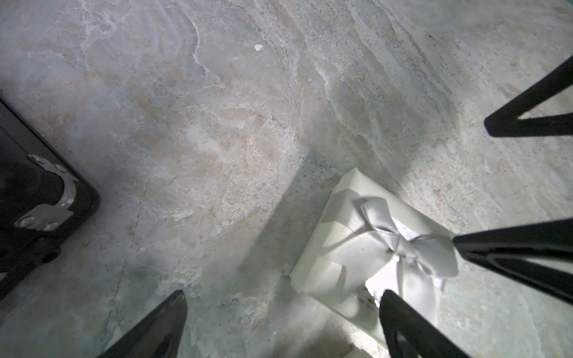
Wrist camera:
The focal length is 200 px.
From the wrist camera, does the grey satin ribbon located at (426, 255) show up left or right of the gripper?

right

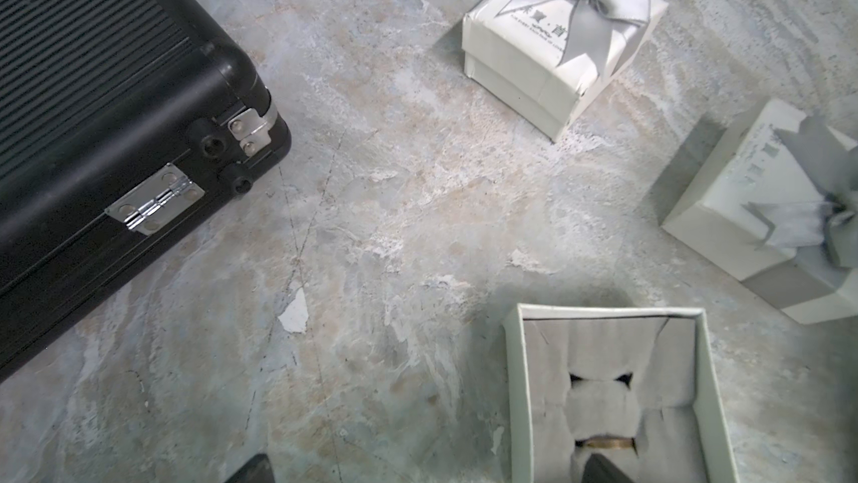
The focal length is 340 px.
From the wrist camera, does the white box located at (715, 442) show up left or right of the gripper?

right

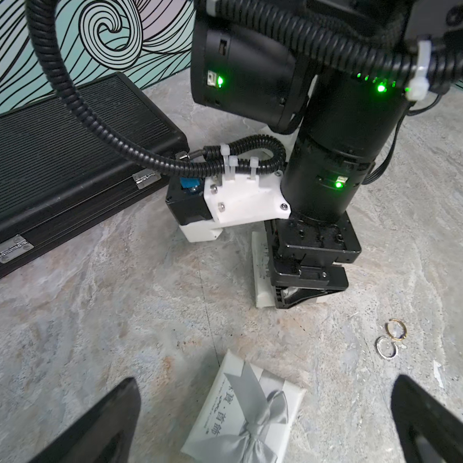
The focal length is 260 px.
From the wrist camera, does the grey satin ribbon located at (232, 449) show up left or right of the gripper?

left

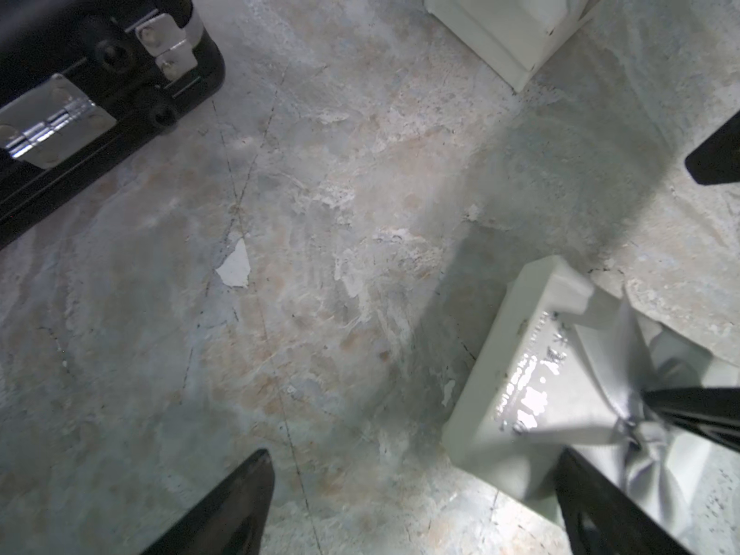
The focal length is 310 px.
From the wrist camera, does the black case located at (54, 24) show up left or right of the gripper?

left

